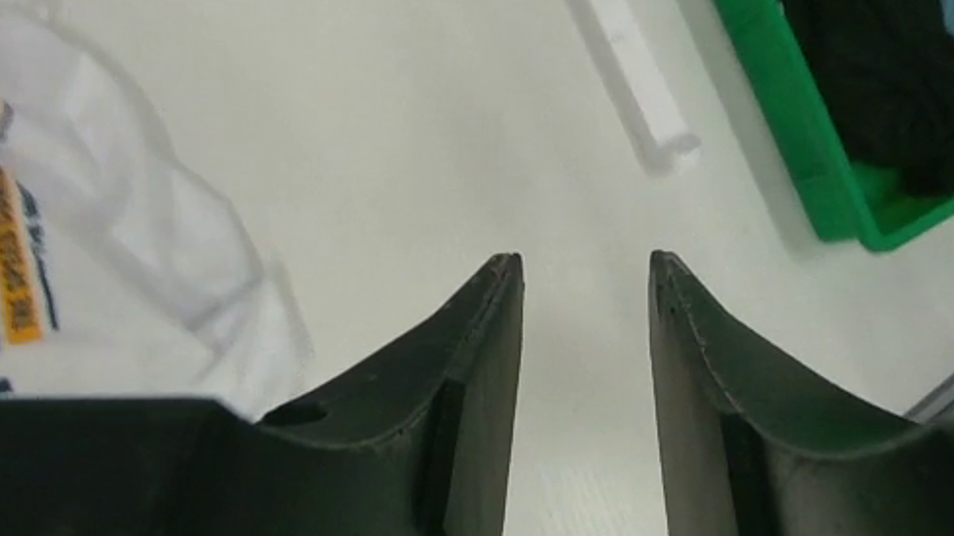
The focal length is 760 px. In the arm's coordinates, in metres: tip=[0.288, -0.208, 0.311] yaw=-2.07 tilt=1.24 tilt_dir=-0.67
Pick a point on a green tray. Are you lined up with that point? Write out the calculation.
Green tray: pixel (851, 201)
Spot straight below the gripper: (350, 374)
Gap right in the image ≈ 0.304 m
Gap up in the image ≈ 0.117 m
Image right, in the arm's axes = (cos(yaw), sin(yaw)) = (cos(-2.07), sin(-2.07)) = (-0.479, -0.878)
Image up, in the arm's axes = (-sin(yaw), cos(yaw)) = (0.878, -0.479)
Move = gap right × image right + gap up × image up = 0.304 × (-0.479, -0.878) + 0.117 × (0.878, -0.479) = (-0.043, -0.323) m
New position = tip + move = (0.288, -0.208) + (-0.043, -0.323) = (0.245, -0.531) m
Distance to move = √((-0.043)² + (-0.323)²) = 0.326 m
Lined up (within 0.02 m)? 0.326 ≥ 0.02, so no
